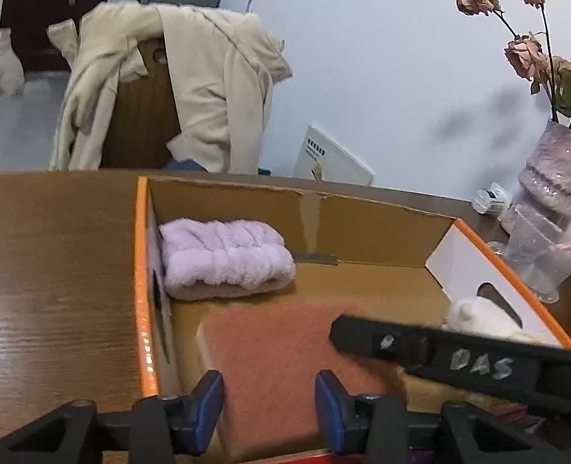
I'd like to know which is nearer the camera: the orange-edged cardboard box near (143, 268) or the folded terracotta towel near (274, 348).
the folded terracotta towel
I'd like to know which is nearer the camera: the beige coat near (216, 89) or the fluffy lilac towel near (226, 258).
the fluffy lilac towel
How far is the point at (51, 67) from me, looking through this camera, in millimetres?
3412 millimetres
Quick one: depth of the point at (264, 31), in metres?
0.886 metres
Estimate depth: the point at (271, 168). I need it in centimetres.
174.9 centimetres
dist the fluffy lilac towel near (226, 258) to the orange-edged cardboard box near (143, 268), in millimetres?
88 millimetres
